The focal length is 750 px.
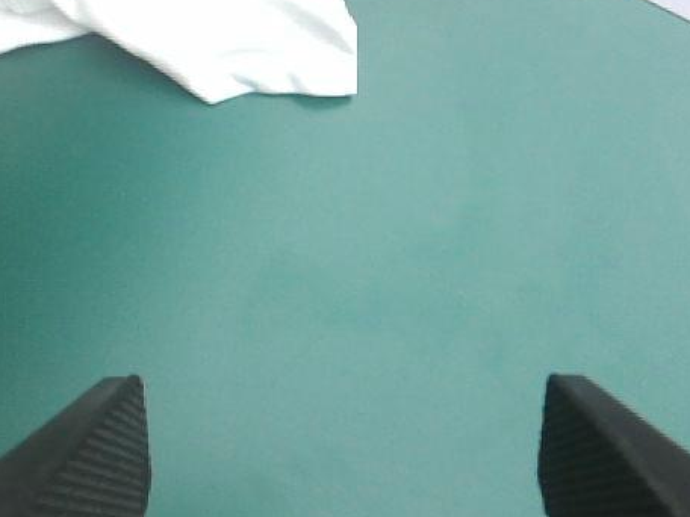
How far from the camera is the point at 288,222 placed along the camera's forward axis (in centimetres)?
40.3

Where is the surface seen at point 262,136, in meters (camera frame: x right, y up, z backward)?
(-0.046, 0.069, -0.417)

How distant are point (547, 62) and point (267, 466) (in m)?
0.302

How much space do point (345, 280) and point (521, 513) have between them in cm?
14.5

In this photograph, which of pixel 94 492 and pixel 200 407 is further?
pixel 200 407

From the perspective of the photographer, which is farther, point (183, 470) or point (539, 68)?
point (539, 68)

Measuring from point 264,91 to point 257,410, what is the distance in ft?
0.592

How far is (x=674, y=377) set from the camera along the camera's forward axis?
0.422 meters

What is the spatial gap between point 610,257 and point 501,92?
0.391 feet

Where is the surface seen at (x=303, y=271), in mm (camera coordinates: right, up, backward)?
(-22, -7, -396)

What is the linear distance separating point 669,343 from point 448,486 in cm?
15.5

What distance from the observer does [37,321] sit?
359mm

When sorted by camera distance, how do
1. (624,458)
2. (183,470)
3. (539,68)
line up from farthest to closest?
(539,68) > (183,470) > (624,458)

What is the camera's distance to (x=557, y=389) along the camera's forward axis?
11.5 cm

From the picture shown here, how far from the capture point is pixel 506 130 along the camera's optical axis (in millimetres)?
453

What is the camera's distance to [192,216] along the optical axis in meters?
0.393

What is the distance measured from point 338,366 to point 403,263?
0.069 meters

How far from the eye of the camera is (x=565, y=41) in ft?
1.593

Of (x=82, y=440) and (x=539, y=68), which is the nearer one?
(x=82, y=440)

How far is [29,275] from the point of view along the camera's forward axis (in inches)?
14.35

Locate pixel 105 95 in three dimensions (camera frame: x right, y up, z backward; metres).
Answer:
(-0.131, 0.089, -0.404)

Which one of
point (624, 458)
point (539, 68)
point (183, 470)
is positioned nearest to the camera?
point (624, 458)

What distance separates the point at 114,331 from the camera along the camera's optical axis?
0.365 meters
